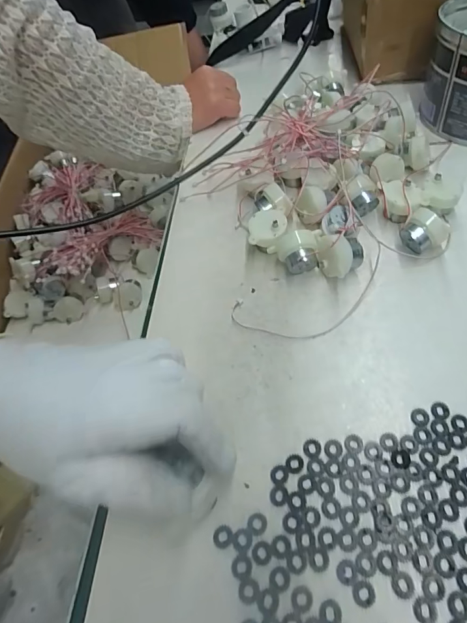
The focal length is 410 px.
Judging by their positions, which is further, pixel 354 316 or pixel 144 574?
pixel 354 316

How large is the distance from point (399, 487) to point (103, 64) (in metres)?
0.411

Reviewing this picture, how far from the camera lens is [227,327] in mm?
306

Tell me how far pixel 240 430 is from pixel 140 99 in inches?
13.33

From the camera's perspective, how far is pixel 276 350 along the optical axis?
0.291 metres

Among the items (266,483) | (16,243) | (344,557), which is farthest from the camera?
(16,243)

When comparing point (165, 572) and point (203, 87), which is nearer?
point (165, 572)

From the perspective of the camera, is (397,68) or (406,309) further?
(397,68)

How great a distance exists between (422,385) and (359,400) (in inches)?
1.68

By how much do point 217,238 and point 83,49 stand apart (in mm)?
206

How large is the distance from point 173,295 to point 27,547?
0.732 feet

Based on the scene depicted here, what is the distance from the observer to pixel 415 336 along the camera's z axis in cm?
27.8

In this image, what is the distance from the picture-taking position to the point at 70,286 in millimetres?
530

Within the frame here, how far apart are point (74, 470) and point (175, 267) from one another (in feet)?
0.562

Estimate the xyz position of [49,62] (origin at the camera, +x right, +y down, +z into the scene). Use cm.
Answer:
(-15.4, -21.3, 33.4)

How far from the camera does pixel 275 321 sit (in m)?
0.303

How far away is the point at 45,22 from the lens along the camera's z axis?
31.6cm

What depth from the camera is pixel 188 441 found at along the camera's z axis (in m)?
0.220

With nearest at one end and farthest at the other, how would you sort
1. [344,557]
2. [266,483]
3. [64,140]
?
1. [344,557]
2. [266,483]
3. [64,140]

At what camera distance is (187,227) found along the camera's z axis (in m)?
0.372

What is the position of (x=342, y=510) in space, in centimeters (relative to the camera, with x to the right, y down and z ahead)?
(6.1, 10.4, 23.4)

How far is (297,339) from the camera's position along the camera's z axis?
29.2 cm

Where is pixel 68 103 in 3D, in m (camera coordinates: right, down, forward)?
(-0.148, -0.193, 0.363)
